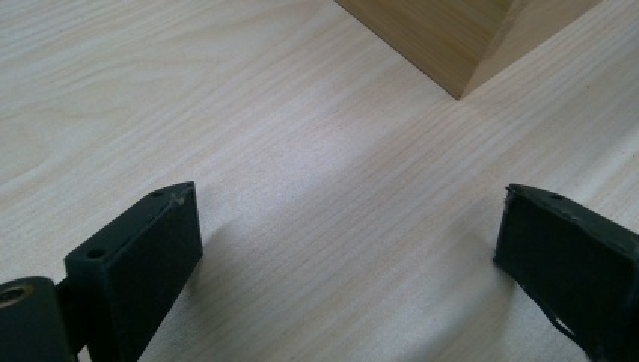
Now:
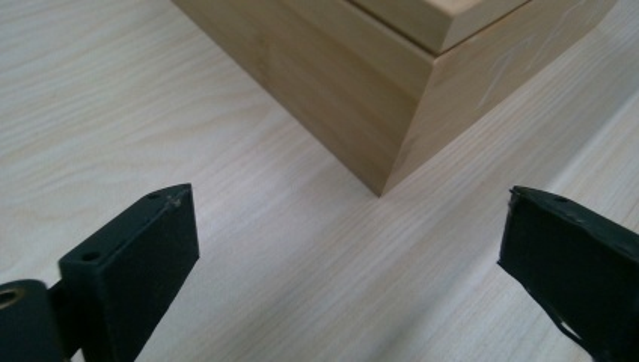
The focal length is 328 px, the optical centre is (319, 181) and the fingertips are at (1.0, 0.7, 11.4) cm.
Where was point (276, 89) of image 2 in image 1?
out of view
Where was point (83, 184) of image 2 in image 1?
[113, 82]
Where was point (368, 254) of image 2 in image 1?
[447, 161]
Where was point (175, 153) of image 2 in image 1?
[214, 50]
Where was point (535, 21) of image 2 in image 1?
out of view
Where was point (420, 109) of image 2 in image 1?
out of view
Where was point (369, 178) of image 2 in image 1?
[446, 81]
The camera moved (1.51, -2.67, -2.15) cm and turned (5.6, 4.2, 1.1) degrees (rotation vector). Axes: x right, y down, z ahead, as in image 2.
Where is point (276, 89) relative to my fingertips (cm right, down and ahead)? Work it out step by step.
In image 1: out of view, so can't triangulate
Estimated depth ≈ 17.3 cm
Right of the camera = (x - centre x) * depth / focal length = (276 - 319) * 17.3 / 328 = -2.3 cm
Down from the camera = (y - centre y) * depth / focal length = (89 - 181) * 17.3 / 328 = -4.9 cm
From the fingertips = (right, down, depth) - fingertips = (-2.3, -4.9, 17.3) - (1.0, 0.7, 11.4) = (-3.3, -5.6, 5.9) cm
Between the fingers? no
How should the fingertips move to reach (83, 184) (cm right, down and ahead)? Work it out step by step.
In image 1: (113, 82)
Lens distortion: small
Corrected for the turn = (113, 82) rotated by (-5.6, -4.2, -1.1) degrees = (82, 116)
Shift in y = 116 - 184 = -68 px
Pixels from centre = 116 - 181 = -65 px
Depth = (focal length * move down - pixels from centre * move ahead) / shift = (328 * (-2.67) - (-65) * (-2.15)) / (-68) = (-875.76 - 139.75) / (-68) = -1015.51 / (-68) = 14.9 cm
Right of the camera = (x - centre x) * depth / focal length = (83 - 319) * 14.9 / 328 = -10.7 cm
Down from the camera = (y - centre y) * depth / focal length = (184 - 181) * 14.9 / 328 = 0.1 cm
From the fingertips = (right, down, depth) - fingertips = (-10.7, 0.1, 14.9) - (1.0, 0.7, 11.4) = (-11.7, -0.6, 3.5) cm
Between the fingers? no
